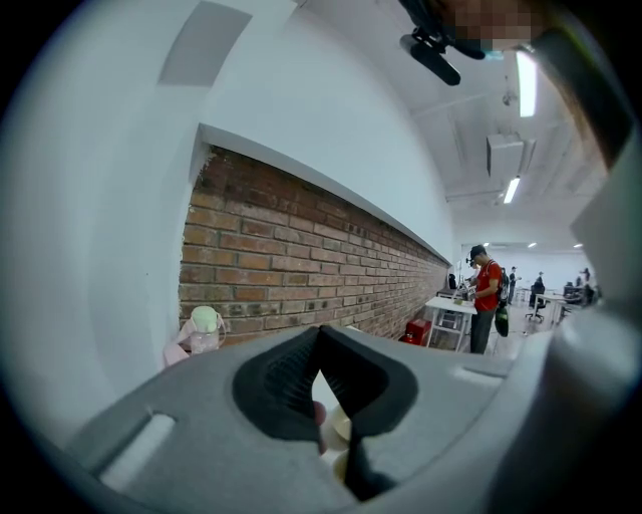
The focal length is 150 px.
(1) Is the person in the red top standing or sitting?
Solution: Standing
(2) How far is point (x=213, y=245) from me, looking through this camera? Reply in plain English.
Solution: It's about 0.419m away.
(3) Is point (x=438, y=176) or point (x=196, y=211) the nearer one? Reply in plain English.
Solution: The closer one is point (x=196, y=211).
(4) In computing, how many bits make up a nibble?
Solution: Four bits
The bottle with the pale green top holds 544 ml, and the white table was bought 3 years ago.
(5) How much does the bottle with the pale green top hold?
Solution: 544 ml
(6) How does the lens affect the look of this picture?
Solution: The wide fisheye lens bends straight lines and leaves the corners dark.
(7) distance from camera to the brick wall seen at (x=302, y=261)? Reply in plain English.
Solution: It's roughly 0.633m from the lens.
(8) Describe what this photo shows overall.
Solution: A fisheye view looks past a grey gripper with black padded jaws into a large white room with a section of exposed brick wall. On the right, a person in a red top and dark cap stands at a white table. More people, tables and chairs can be seen further back.
(9) Camera distance of point (x=392, y=334)? Reply in plain English.
Solution: I'd say 1.299m.
